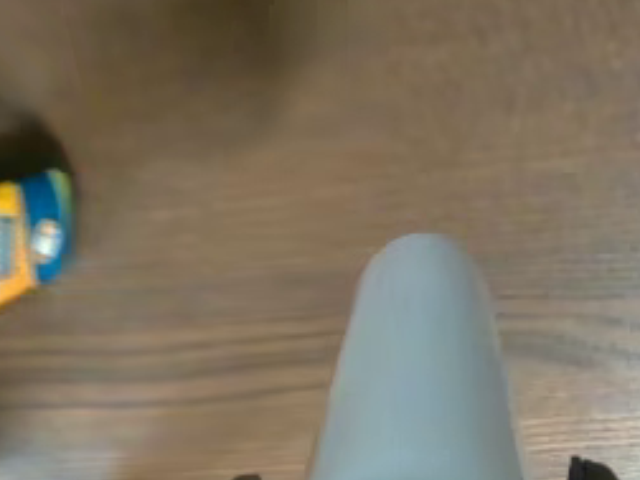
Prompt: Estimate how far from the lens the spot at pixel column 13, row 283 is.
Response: It's 24.3 cm away.

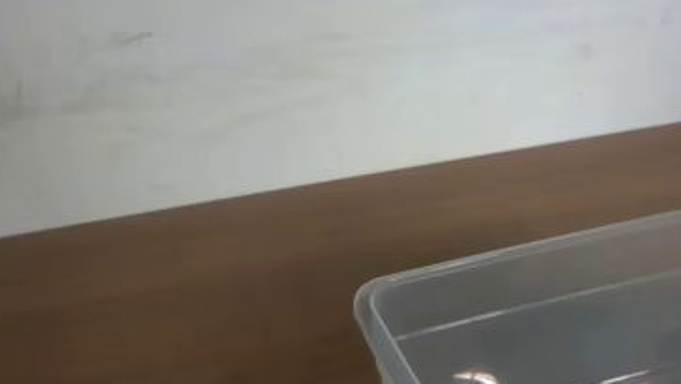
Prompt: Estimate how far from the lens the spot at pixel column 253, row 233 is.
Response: It's 54.7 cm away.

